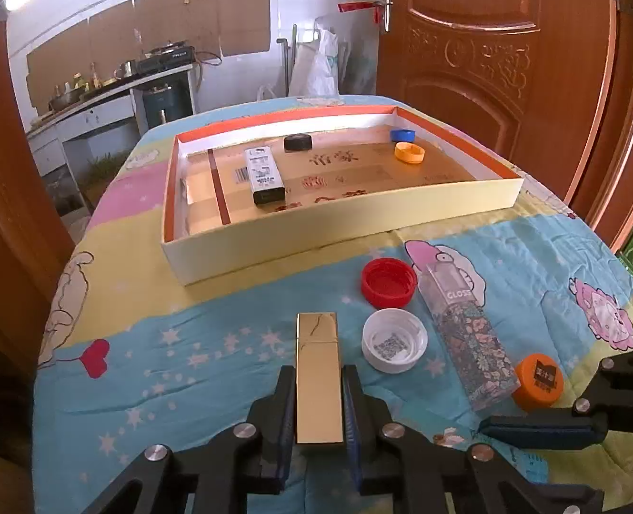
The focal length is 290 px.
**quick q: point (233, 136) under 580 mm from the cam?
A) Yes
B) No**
A)

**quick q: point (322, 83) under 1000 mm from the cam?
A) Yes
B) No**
B)

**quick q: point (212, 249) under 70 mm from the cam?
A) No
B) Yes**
A)

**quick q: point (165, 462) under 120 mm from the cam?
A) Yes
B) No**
A)

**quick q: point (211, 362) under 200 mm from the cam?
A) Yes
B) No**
A)

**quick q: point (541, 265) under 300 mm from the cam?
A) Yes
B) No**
A)

